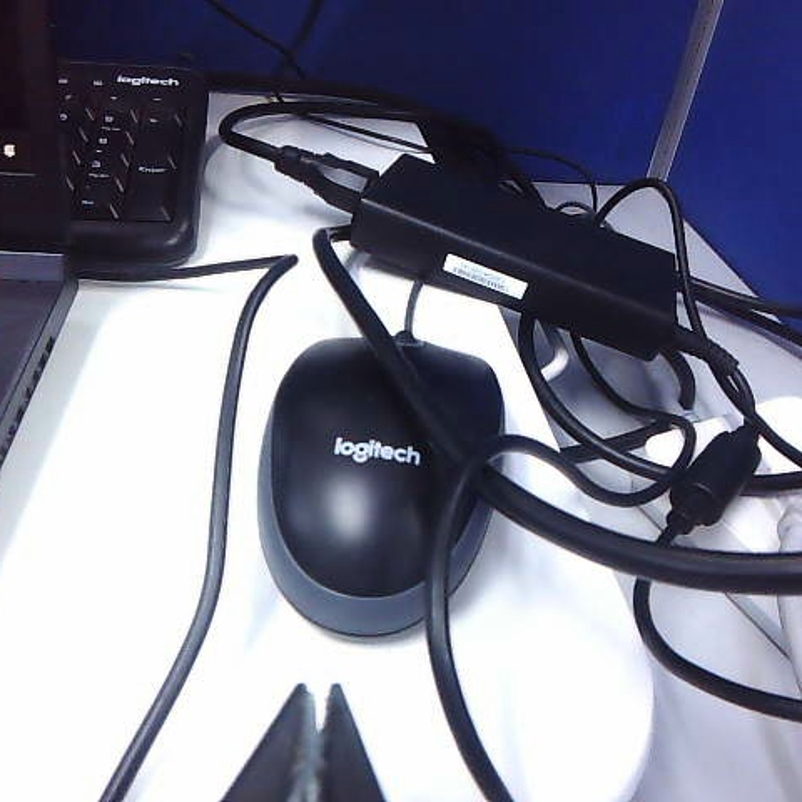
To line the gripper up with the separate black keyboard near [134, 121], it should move 108 millimeters left and 10 millimeters up.
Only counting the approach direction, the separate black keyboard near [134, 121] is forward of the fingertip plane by 285 millimeters.
